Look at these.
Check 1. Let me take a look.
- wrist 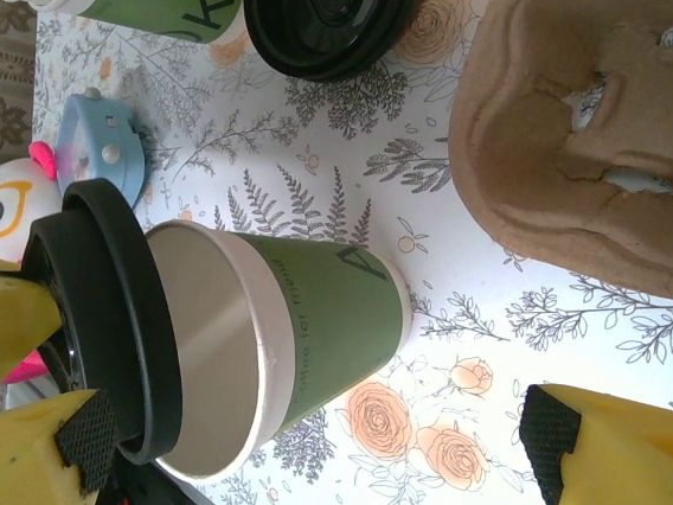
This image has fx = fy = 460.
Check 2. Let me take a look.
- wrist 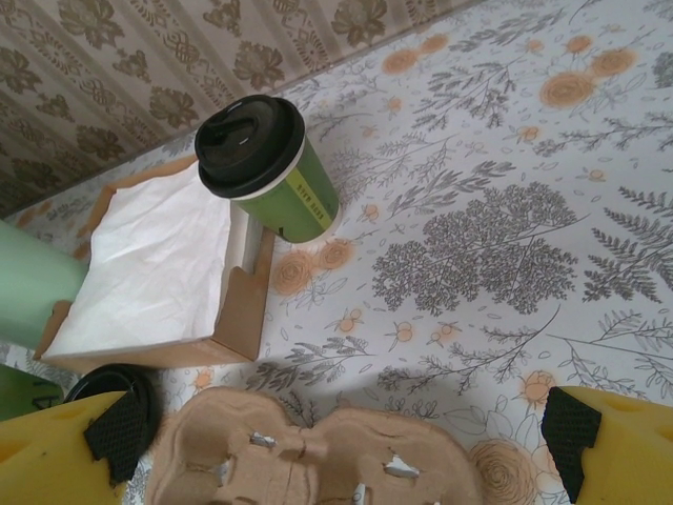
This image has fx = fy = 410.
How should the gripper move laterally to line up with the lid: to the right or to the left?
Left
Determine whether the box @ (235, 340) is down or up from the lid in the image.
Down
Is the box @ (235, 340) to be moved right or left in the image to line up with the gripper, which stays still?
Right
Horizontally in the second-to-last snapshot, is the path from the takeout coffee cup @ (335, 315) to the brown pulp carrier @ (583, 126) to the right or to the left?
Right
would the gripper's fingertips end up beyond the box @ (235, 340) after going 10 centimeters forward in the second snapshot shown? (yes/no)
No
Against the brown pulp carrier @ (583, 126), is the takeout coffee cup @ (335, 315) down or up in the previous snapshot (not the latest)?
Down
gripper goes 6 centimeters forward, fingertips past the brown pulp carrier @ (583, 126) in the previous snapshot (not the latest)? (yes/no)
No
